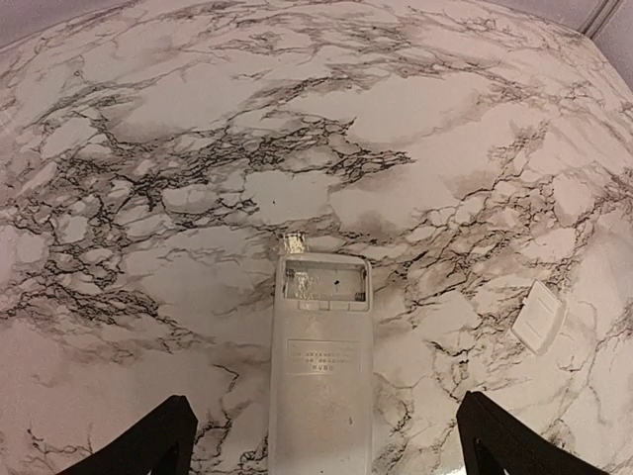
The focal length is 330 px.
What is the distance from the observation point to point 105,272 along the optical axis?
185mm

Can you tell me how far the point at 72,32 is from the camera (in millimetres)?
281

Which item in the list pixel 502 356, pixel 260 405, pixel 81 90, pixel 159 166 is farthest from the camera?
pixel 81 90

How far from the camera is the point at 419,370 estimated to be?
0.185 m

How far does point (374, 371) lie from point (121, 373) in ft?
0.495

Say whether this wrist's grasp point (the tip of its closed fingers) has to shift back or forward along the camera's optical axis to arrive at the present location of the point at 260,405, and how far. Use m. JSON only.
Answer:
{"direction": "forward", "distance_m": 0.076}

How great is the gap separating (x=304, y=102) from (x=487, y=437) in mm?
253

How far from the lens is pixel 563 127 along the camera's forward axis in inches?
11.55

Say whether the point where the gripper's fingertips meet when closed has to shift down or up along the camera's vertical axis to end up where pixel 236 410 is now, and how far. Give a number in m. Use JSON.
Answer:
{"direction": "down", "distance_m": 0.039}

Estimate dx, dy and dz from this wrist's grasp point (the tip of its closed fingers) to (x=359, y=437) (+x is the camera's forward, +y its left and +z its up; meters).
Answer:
(0.058, -0.018, -0.046)

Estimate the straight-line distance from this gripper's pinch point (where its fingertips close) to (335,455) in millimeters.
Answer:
76

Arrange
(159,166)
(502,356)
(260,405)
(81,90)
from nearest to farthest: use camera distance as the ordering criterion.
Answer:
(260,405) → (502,356) → (159,166) → (81,90)

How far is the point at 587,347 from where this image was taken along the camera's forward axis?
20.0 centimetres

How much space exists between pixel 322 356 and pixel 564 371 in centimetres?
18.5

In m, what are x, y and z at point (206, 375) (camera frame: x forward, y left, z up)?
(0.171, 0.066, -0.074)

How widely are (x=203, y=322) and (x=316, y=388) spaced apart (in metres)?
0.075

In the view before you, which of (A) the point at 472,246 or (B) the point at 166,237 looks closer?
(B) the point at 166,237

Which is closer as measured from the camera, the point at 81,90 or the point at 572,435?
the point at 572,435

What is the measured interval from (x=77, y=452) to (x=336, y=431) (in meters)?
0.162

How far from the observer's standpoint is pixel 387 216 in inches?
8.71

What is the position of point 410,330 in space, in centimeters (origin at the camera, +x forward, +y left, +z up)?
(19.4, -5.4, -5.2)

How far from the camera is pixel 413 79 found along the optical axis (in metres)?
0.281

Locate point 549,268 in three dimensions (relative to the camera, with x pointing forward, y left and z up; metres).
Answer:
(0.221, -0.179, -0.019)

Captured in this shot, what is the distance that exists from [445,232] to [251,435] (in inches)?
7.07

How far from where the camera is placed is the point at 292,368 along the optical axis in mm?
163

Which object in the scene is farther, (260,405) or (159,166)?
(159,166)

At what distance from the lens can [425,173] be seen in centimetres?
23.9
